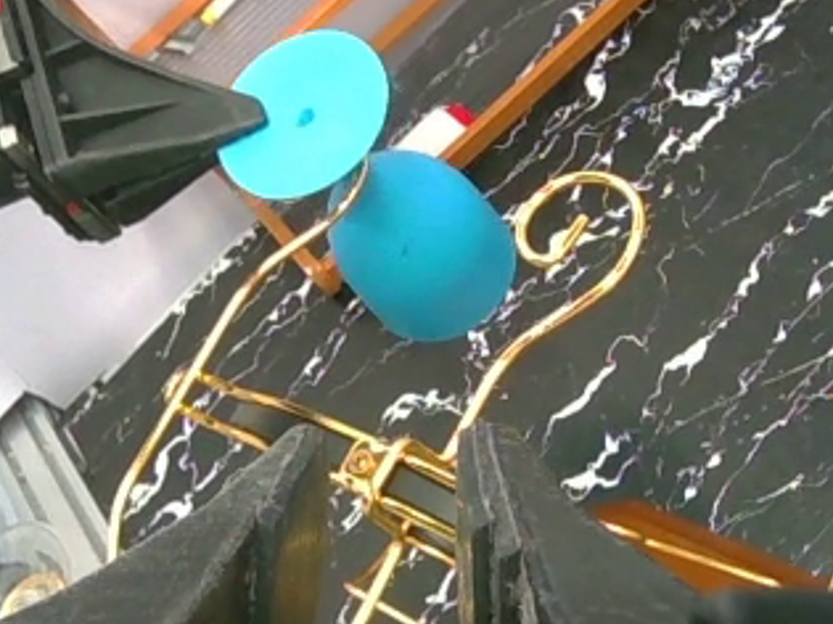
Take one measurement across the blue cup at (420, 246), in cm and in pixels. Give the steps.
Actual size ≈ 7.5 cm
Edge pixels: (366, 301), (478, 189)
Apparent size = √((478 - 366)² + (301 - 189)²) = 158 px
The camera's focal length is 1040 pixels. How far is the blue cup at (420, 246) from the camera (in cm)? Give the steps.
Distance = focal length · actual size / apparent size = 1040 · 7.5 / 158 = 49.4 cm
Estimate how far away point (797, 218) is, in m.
0.623
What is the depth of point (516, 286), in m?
0.696
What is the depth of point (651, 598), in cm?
8.3
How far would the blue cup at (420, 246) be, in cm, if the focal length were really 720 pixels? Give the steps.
Distance = focal length · actual size / apparent size = 720 · 7.5 / 158 = 34.2 cm
